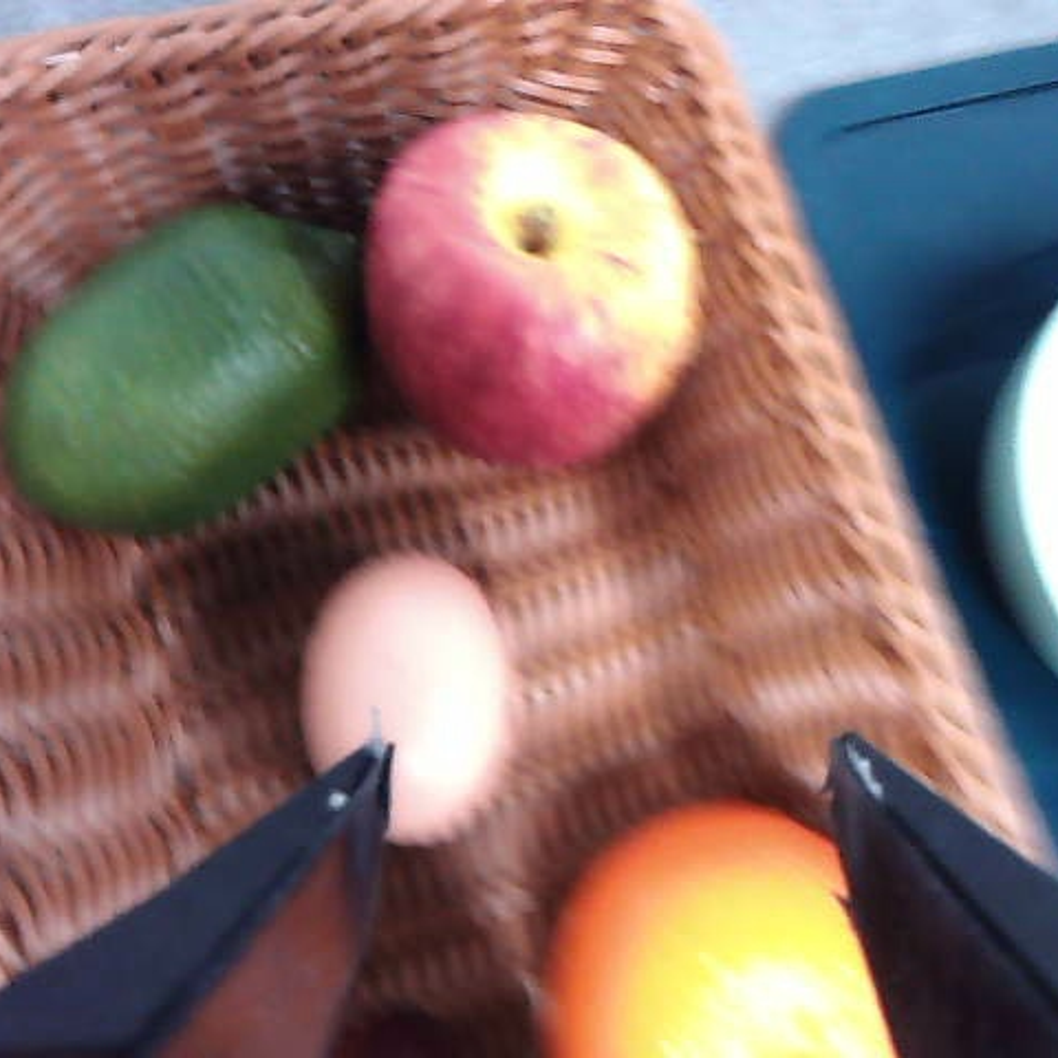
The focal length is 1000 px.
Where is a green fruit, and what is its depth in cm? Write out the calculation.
Pixel: (192, 364)
Edges: (31, 499), (349, 237)
Size in pixels = √((349 - 31)² + (499 - 237)²) = 412 px
Real size ≈ 8.5 cm
Depth = focal length · real size / size in pixels = 1000 · 8.5 / 412 = 20.6 cm
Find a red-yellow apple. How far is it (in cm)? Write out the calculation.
Pixel: (532, 247)
Edges: (532, 115), (532, 463)
Size in pixels = 463 - 115 = 348 px
Real size ≈ 7.2 cm
Depth = focal length · real size / size in pixels = 1000 · 7.2 / 348 = 20.7 cm
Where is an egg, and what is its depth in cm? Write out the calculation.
Pixel: (404, 655)
Edges: (406, 556), (406, 843)
Size in pixels = 843 - 556 = 287 px
Real size ≈ 6.0 cm
Depth = focal length · real size / size in pixels = 1000 · 6.0 / 287 = 20.9 cm
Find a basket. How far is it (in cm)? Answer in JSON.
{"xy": [717, 600], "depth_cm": 25.1}
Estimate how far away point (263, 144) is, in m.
0.233
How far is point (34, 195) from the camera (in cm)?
22.0
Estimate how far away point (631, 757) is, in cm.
24.7
